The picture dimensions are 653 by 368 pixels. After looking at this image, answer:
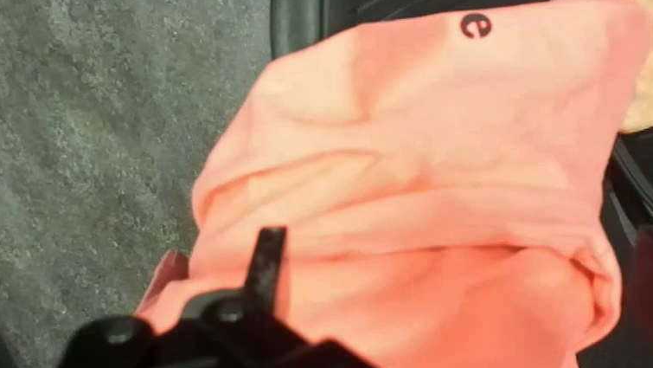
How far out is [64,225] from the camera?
1.444 m

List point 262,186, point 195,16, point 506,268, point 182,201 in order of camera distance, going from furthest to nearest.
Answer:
1. point 182,201
2. point 195,16
3. point 262,186
4. point 506,268

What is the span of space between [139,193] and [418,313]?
1269 mm

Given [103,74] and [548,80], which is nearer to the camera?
[548,80]

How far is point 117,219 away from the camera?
1.413 meters

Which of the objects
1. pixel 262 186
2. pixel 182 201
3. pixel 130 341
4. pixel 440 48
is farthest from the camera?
pixel 182 201

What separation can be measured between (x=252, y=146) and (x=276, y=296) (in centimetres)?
10.1

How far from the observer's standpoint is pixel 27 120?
53.94 inches

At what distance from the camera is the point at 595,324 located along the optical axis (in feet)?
0.674

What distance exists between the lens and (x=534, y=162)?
0.755 feet

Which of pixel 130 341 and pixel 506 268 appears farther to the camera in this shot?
pixel 506 268

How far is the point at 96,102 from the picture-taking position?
132.4 cm

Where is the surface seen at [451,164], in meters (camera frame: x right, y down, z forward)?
(0.043, -0.007, 0.217)

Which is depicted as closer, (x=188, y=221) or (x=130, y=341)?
(x=130, y=341)

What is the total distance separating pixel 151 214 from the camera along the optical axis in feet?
4.570

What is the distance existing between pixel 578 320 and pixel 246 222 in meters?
0.111

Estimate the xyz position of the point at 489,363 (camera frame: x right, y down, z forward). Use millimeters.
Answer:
(46, 51, 181)

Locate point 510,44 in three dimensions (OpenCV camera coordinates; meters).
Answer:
(0.074, -0.056, 0.252)

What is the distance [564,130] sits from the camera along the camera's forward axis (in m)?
0.248

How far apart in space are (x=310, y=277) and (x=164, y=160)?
3.919 feet

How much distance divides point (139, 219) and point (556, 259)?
1.294 meters

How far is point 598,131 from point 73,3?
3.993 feet

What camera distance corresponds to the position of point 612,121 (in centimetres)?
28.0
